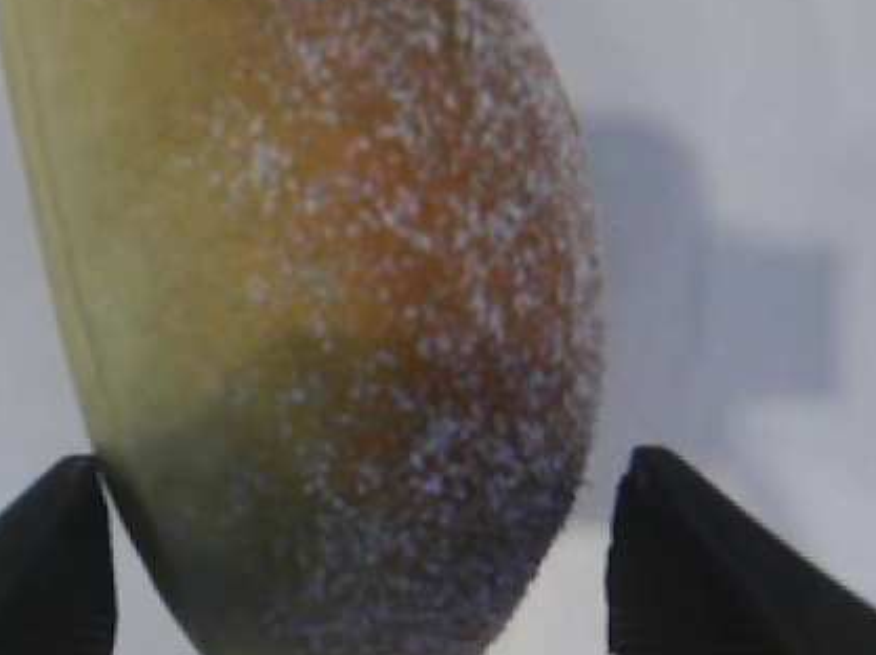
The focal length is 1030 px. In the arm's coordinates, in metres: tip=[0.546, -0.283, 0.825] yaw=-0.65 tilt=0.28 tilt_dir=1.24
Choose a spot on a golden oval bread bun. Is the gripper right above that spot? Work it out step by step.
Golden oval bread bun: pixel (305, 156)
Where the gripper would land: (352, 480)
Gap right in the image ≈ -0.002 m
Gap up in the image ≈ 0.040 m
Image right, in the arm's axes = (cos(yaw), sin(yaw)) = (cos(-0.65), sin(-0.65)) = (0.796, -0.605)
Image up, in the arm's axes = (-sin(yaw), cos(yaw)) = (0.605, 0.796)
Move = gap right · image right + gap up · image up = -0.002 · (0.796, -0.605) + 0.040 · (0.605, 0.796) = (0.023, 0.033) m
New position = tip + move = (0.546, -0.283) + (0.023, 0.033) = (0.569, -0.250) m
Distance to move = √(0.023² + 0.033²) = 0.040 m
Lined up (within 0.02 m)? 0.040 ≥ 0.02, so no
